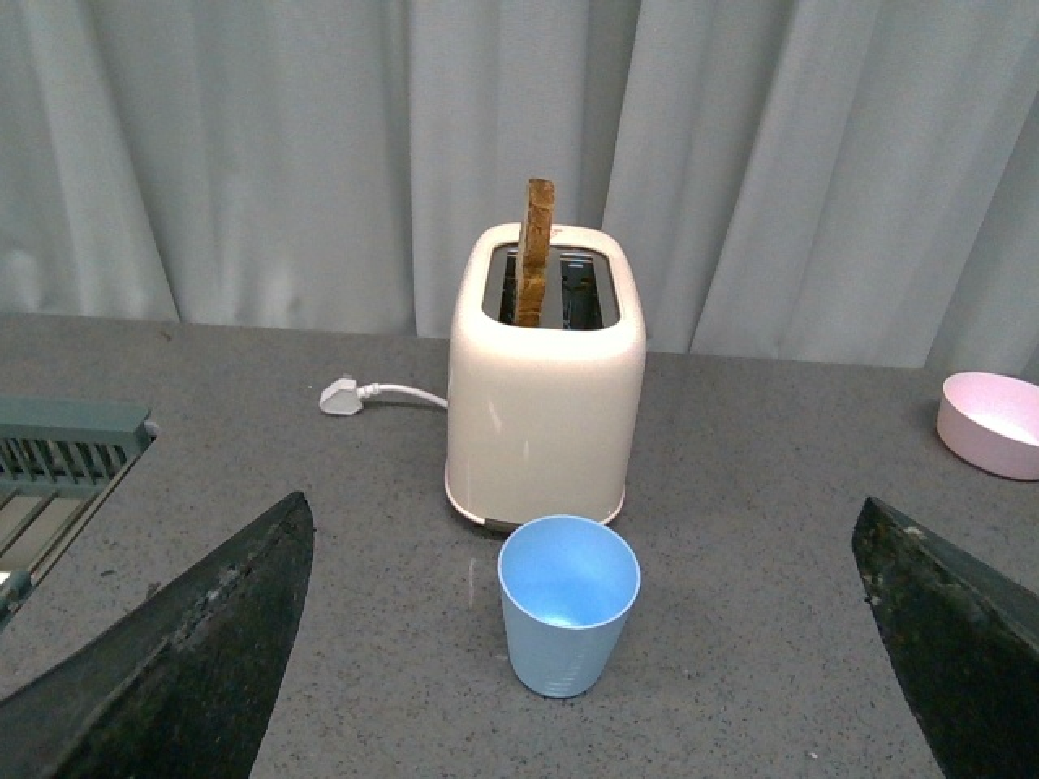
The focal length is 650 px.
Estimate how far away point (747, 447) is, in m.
0.591
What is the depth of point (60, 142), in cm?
62.0
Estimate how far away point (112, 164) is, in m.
0.630
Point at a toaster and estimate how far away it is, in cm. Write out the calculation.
Position in the image: (544, 391)
Edge pixels: (450, 374), (640, 382)
Apparent size = √((640 − 450)² + (382 − 374)²) = 190 px
Actual size ≈ 12.3 cm
Depth = focal length × actual size ÷ apparent size = 650 × 12.3 ÷ 190 = 42.1 cm
